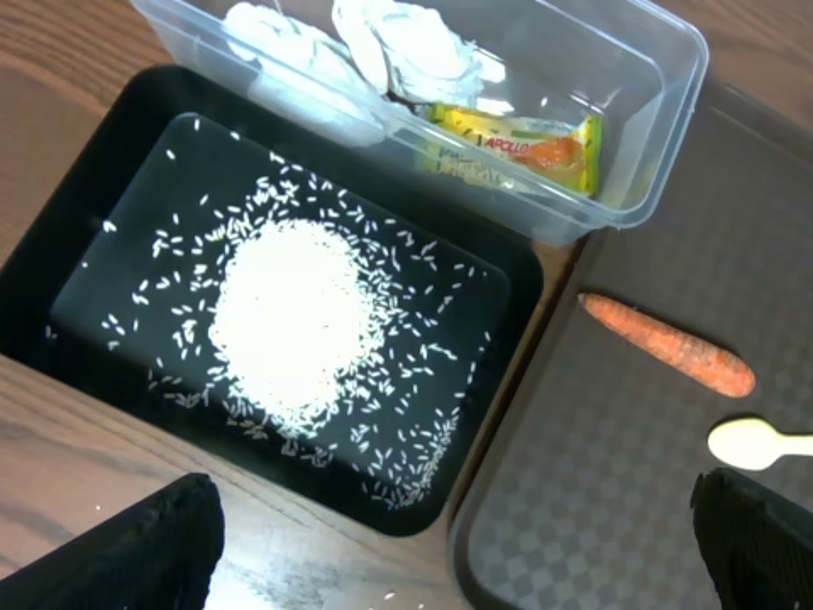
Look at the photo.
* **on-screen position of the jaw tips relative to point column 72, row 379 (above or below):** below
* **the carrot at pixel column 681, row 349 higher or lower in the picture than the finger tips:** higher
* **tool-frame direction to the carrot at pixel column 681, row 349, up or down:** down
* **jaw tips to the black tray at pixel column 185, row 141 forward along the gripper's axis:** 29.1 cm
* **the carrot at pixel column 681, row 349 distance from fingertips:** 32.3 cm
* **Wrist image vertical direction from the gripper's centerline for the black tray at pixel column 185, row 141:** up
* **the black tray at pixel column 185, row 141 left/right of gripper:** left
